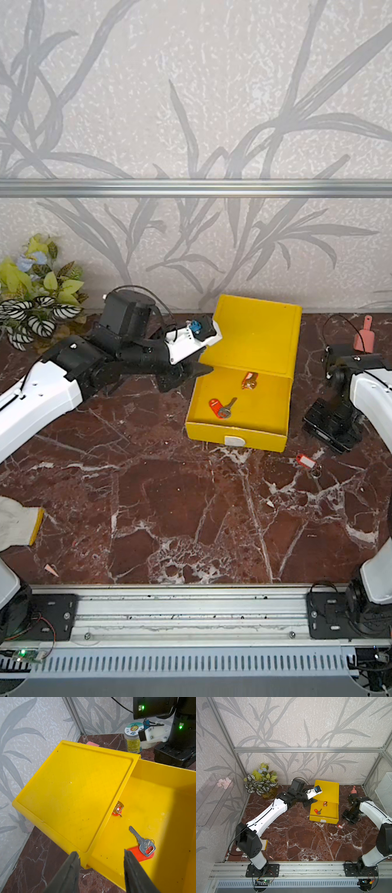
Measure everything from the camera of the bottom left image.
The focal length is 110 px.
Input: Could you say whether the red-tagged key @ (143, 848) or the small labelled jar @ (132, 737) is closer to the end effector tips?
Output: the red-tagged key
Input: Is the target, the orange tag @ (115, 814), left or right of where the fingers are?
Output: right
Input: Given the gripper's current pointing direction, how far ahead of the fingertips is the yellow case @ (76, 791)? [centimetres]
Output: 11.8 cm
Input: gripper to the yellow case @ (76, 791): go left or go right?
Output: left
